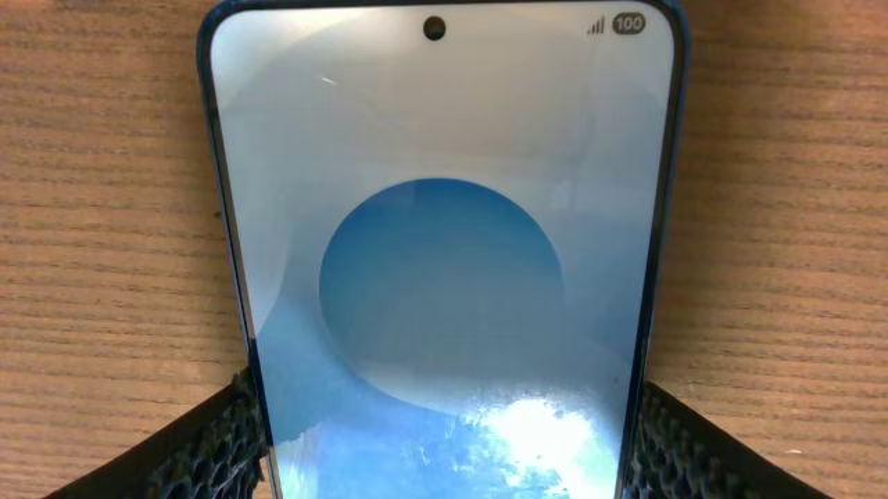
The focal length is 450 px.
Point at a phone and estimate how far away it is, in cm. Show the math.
Location: (441, 132)
Opposite edges: (231, 249), (658, 249)
Size in pixels = 658 - 231 = 427 px
Actual size ~ 7.3 cm
Depth = focal length * actual size / size in pixels = 450 * 7.3 / 427 = 7.7 cm
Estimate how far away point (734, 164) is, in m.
0.080
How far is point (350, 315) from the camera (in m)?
0.081
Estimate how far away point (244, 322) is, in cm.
8.3
